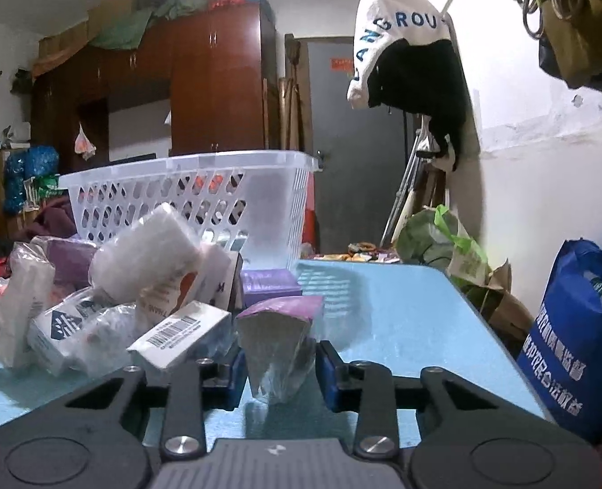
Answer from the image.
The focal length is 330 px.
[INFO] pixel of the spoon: Not in the image
